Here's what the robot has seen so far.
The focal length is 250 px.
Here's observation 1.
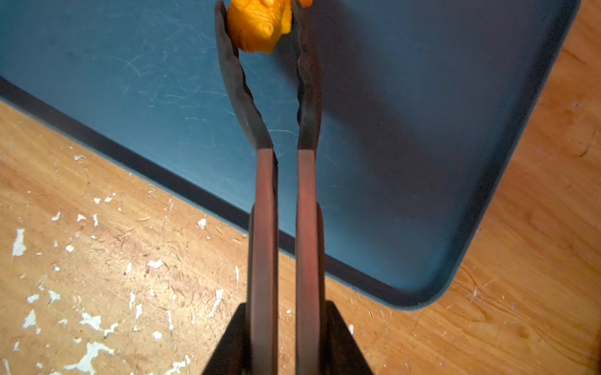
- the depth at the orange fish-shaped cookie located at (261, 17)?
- 13 cm
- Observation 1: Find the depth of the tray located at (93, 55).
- 17 cm
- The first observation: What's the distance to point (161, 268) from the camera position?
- 18 cm
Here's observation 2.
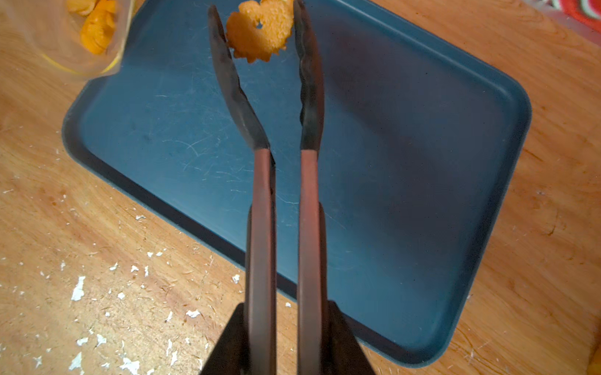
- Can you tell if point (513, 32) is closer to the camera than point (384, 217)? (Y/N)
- N
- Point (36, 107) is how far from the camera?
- 22 cm
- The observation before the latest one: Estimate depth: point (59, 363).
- 18 cm
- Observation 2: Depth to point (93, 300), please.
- 21 cm
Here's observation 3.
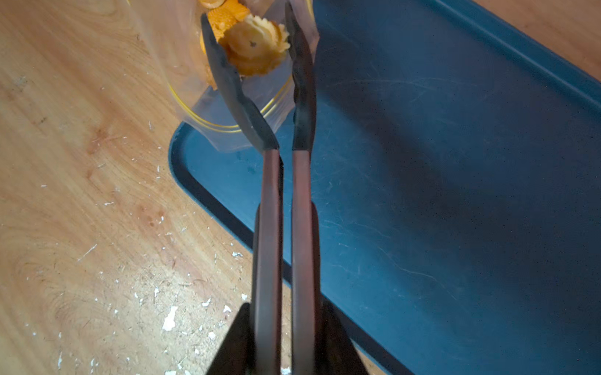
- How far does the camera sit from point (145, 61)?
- 23 cm
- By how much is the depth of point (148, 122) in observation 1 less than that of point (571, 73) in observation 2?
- 10 cm
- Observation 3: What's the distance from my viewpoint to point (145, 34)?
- 22 cm
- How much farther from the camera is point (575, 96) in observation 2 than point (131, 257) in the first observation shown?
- 9 cm
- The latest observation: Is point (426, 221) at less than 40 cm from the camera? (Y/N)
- Y
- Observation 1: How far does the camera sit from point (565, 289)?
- 21 cm
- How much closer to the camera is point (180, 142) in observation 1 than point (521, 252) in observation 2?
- 7 cm
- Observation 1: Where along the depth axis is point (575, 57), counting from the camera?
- 20 cm
